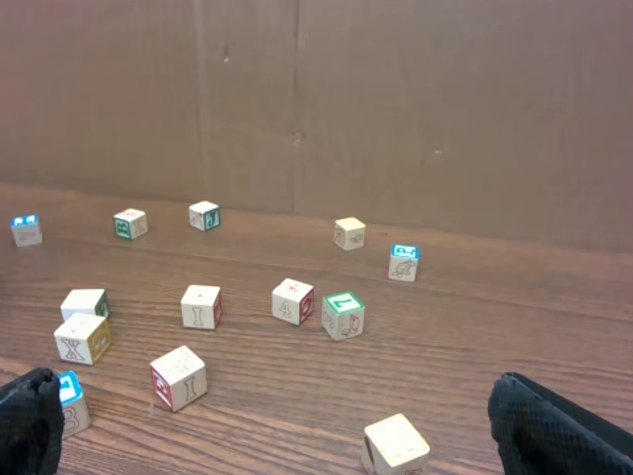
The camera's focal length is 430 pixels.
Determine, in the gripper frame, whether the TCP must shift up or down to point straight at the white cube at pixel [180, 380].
down
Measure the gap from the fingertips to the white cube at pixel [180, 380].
0.236 meters
